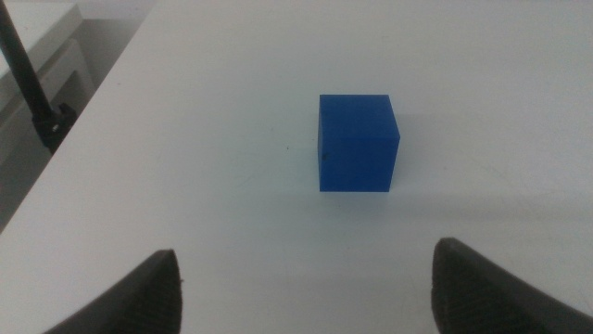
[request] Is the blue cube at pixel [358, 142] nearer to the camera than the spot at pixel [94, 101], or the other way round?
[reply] blue cube at pixel [358, 142]
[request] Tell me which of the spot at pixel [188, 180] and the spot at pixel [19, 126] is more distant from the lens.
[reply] spot at pixel [19, 126]
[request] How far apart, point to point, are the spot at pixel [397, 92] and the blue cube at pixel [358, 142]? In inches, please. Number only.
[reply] 5.7
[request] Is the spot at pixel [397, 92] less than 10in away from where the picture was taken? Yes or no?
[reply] no
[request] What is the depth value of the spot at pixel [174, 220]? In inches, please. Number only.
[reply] 10.7
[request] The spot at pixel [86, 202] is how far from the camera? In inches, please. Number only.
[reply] 11.2
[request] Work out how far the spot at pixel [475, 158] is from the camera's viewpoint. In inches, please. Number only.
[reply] 12.3
